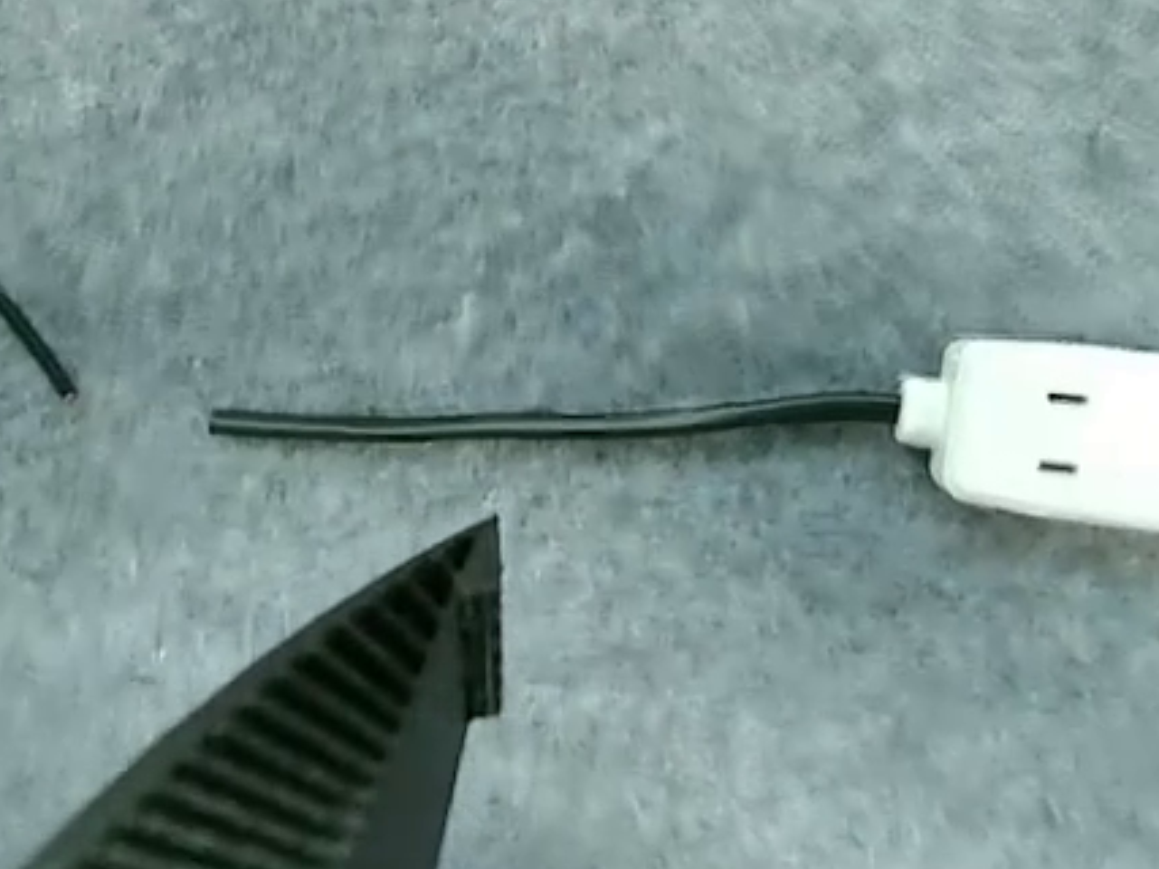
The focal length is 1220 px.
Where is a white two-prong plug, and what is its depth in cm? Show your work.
Position in the image: (1035, 427)
Opposite edges: (1068, 519), (1086, 347)
Size in pixels = √((1086 - 1068)² + (519 - 347)²) = 173 px
Real size ≈ 2.9 cm
Distance from the camera = focal length · real size / size in pixels = 1220 · 2.9 / 173 = 20.5 cm
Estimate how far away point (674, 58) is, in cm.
22.8
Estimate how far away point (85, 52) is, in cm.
24.1
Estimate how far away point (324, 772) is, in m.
0.10
